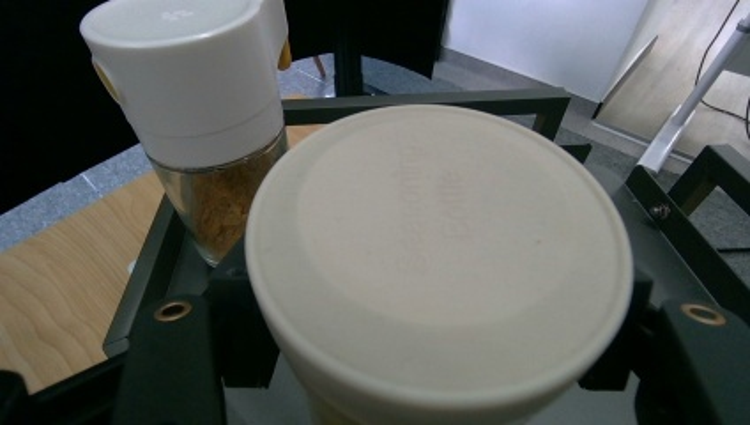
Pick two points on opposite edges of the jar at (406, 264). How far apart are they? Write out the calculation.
True size: about 6.8 cm
Endpoints: (246, 264), (632, 264)
Size in the image = 632 - 246 = 386 px
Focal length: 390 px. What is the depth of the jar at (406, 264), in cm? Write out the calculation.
Depth = focal length * true size / size in the image = 390 * 6.8 / 386 = 6.9 cm
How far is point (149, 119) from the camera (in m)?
0.120
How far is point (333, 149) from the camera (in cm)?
8.6
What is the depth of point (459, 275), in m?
0.066
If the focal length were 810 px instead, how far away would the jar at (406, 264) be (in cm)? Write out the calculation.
Depth = focal length * true size / size in the image = 810 * 6.8 / 386 = 14.3 cm
